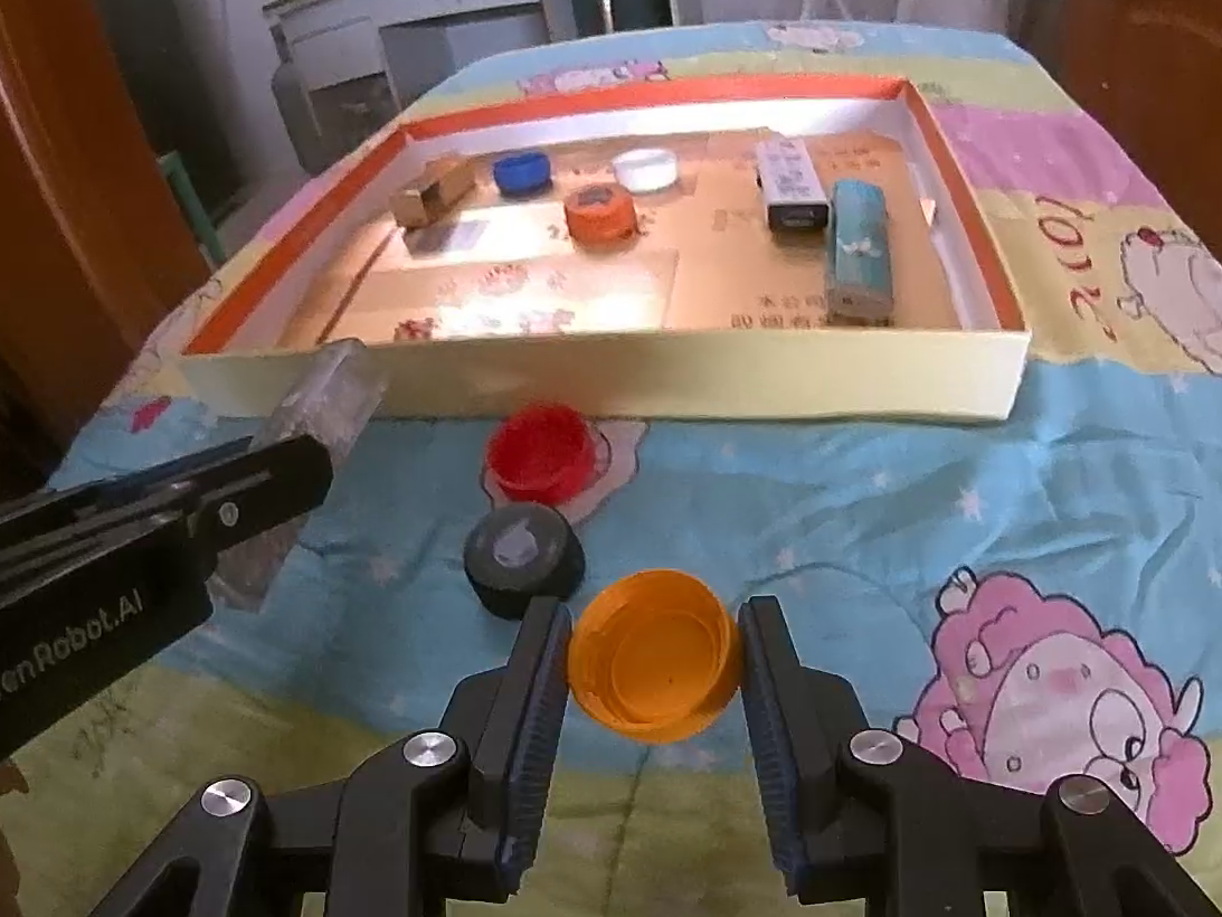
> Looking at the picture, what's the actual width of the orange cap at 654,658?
~3.0 centimeters.
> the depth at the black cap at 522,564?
~16.4 centimeters.
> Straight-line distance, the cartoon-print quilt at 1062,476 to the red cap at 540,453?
~15.0 centimeters.
